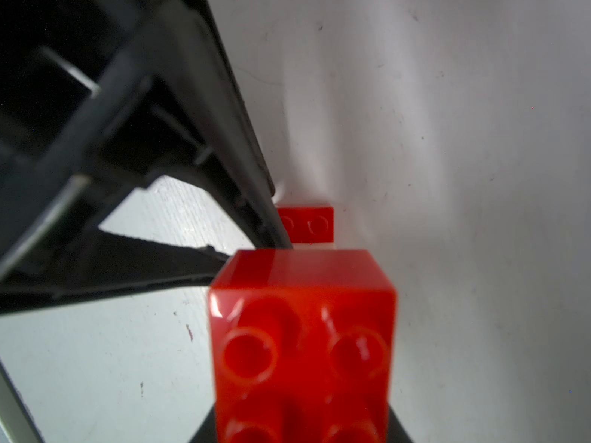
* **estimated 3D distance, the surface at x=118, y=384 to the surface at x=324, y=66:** 20.7 cm
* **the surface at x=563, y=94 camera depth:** 12.6 cm
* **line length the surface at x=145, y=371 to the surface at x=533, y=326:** 22.9 cm
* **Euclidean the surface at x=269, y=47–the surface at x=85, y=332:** 18.2 cm
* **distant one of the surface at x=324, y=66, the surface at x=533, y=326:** the surface at x=533, y=326
